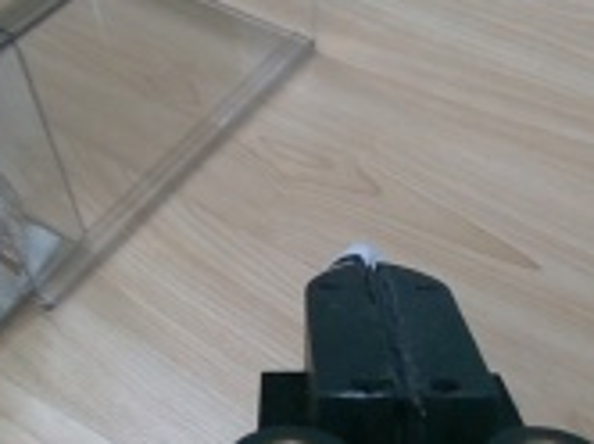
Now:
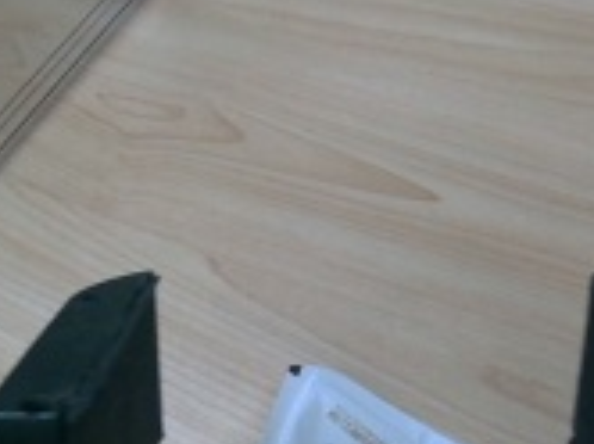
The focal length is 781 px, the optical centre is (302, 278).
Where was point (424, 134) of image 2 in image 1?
[531, 212]
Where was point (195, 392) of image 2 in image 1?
hidden
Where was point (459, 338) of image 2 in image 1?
[548, 384]
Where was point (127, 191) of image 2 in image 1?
[282, 223]
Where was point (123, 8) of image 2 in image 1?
[284, 66]
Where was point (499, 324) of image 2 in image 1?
[581, 377]
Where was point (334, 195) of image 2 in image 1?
[453, 252]
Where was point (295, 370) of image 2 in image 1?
hidden
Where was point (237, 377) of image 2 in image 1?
hidden
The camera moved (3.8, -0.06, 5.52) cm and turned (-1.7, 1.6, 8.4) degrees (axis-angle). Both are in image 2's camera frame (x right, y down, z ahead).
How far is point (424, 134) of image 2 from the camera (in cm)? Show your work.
Match in image 1: (531, 212)
Lens distortion: small
Without the rotation = (531, 212) rotated by (1.7, -1.6, -8.4) degrees = (495, 158)
Disparity in x = 495 - 424 = 71 px
Pixels from centre = 495 - 302 = 193 px
Depth = (focal length * move right - pixels from centre * move ahead) / disparity = (781 * 3.8 - 193 * 5.52) / 71 = (2967.8 - 1065.36) / 71 = 1902.44 / 71 = 26.8 cm
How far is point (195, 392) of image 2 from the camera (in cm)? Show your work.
Match in image 1: hidden, so can't triangulate
Depth ~ 22.0 cm
